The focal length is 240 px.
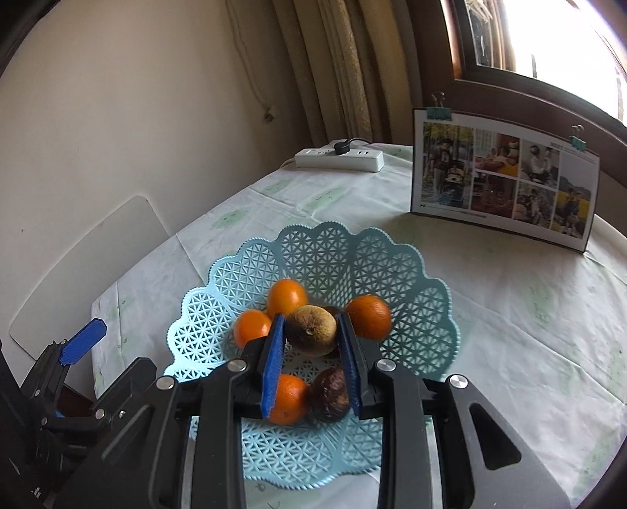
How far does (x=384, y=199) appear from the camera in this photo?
1.128ft

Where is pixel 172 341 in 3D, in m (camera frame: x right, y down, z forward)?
(-0.114, 0.068, 0.165)

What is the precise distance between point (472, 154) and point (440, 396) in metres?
0.285

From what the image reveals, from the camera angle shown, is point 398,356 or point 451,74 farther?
point 451,74

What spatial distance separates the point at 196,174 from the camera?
64.8cm

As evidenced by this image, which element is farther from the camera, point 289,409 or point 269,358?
point 289,409

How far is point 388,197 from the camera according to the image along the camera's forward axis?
345mm

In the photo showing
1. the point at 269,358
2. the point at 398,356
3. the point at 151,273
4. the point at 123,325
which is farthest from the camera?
the point at 151,273

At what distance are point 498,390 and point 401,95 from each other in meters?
0.734

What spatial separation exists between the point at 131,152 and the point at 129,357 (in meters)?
0.565

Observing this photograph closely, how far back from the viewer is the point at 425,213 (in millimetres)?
295

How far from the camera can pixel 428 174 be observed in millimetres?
271

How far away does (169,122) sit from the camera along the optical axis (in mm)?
519

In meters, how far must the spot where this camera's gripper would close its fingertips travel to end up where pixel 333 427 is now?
0.082

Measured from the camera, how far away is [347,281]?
0.740 feet

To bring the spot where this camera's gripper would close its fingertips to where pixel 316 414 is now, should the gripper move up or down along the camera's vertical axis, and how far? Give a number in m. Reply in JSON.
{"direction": "down", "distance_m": 0.064}

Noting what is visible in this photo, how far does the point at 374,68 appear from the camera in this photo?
0.523 m

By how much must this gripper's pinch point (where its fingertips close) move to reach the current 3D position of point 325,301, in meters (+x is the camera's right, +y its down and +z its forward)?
(0.012, 0.005, 0.101)

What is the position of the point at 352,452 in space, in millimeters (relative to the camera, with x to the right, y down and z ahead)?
(23, 112, 103)

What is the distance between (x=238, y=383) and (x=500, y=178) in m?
0.331

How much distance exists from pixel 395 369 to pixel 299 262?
0.175 metres

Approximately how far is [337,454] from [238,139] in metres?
0.801

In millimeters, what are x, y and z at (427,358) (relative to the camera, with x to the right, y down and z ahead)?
(77, 67, 136)

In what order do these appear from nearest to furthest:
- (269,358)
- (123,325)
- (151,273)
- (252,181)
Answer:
(269,358) < (123,325) < (151,273) < (252,181)

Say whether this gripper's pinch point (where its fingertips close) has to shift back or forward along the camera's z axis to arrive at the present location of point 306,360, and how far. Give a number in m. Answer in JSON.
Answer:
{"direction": "forward", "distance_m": 0.058}

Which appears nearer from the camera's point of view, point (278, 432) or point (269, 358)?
point (269, 358)

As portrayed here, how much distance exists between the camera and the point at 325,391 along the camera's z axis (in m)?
0.130
